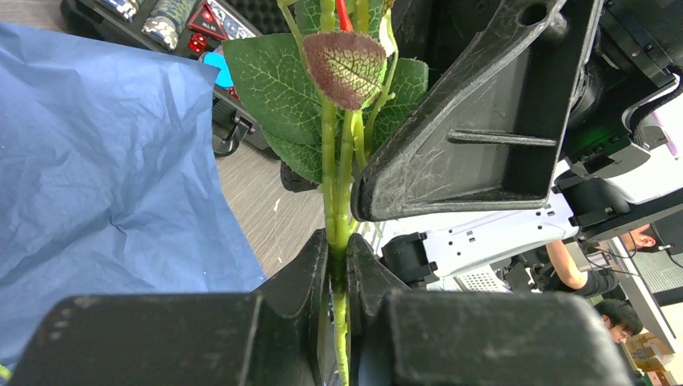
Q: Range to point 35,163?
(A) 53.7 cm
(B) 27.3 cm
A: B
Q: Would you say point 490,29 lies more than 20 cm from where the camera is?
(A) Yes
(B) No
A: B
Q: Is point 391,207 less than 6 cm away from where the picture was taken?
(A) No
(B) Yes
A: A
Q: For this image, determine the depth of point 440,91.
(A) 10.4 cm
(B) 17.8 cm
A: A
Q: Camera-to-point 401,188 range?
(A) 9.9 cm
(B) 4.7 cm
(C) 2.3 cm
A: A
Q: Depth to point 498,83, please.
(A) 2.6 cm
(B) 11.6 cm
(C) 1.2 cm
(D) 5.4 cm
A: B
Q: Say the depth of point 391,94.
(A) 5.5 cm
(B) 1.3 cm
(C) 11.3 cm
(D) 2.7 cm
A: C
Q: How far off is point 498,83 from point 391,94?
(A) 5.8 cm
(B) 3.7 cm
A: B
